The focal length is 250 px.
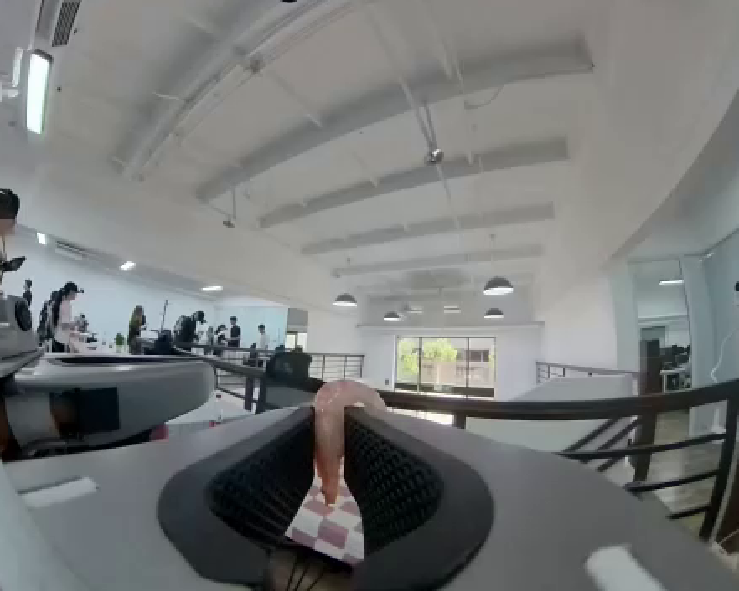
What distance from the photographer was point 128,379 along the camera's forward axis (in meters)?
0.075

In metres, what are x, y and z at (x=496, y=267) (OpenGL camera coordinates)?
(3.014, 0.643, -5.773)

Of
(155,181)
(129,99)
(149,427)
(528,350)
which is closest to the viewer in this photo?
(149,427)

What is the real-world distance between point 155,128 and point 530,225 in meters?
5.887

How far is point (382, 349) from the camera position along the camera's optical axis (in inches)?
250.38

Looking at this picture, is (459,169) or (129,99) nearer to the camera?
(129,99)

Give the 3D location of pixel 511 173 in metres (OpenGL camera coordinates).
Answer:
(2.099, 1.718, -3.269)

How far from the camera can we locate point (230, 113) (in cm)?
216.3

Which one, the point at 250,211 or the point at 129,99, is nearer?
the point at 129,99

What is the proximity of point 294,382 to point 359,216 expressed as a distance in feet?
13.176

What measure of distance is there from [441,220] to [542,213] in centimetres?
183.7

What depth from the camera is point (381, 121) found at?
7.610ft

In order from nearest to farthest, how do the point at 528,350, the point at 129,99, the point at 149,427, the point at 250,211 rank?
the point at 149,427
the point at 129,99
the point at 250,211
the point at 528,350

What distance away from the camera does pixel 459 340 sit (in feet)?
19.698

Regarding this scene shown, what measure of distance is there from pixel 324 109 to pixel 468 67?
1.525m

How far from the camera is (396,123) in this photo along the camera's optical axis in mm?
2587

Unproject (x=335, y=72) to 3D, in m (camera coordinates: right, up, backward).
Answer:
(-0.250, 2.115, -1.903)

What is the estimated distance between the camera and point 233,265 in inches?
175.44

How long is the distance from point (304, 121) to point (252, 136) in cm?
71.3

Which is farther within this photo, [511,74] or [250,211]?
[250,211]

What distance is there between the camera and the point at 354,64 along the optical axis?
1.828 meters

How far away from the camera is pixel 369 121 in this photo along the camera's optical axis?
2339 millimetres

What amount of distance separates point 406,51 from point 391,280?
203.34 inches
